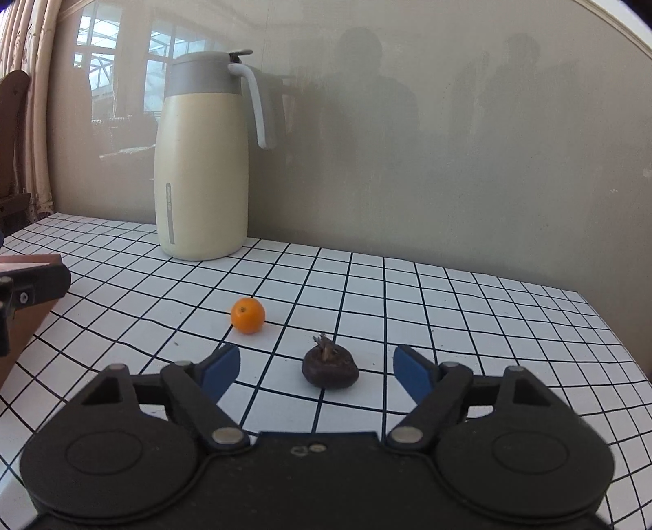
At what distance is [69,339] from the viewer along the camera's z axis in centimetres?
21.6

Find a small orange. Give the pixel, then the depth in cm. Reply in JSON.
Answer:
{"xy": [248, 314], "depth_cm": 25.3}

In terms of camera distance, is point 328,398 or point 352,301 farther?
point 352,301

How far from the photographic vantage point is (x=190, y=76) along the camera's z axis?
28.2 centimetres

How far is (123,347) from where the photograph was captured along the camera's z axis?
8.87 inches

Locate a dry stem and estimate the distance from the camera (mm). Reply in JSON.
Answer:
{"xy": [327, 349], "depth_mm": 220}

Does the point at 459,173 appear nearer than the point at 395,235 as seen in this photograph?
Yes

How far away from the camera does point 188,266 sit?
371 millimetres

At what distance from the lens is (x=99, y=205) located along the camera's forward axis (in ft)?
1.75

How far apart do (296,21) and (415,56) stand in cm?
18.6

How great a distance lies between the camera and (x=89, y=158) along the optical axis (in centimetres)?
49.1

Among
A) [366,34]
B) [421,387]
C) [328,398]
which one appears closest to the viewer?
[421,387]

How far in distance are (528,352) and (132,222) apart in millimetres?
655

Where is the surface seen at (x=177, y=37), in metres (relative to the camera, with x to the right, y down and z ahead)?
(-0.251, -0.422, 0.363)

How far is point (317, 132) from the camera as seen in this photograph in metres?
0.41

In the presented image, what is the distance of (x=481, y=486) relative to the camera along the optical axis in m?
0.04

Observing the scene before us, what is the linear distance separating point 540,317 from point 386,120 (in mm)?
350

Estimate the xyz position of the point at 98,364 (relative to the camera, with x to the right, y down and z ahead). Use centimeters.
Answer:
(-18.9, 7.4, 20.0)

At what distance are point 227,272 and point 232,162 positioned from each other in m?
0.14
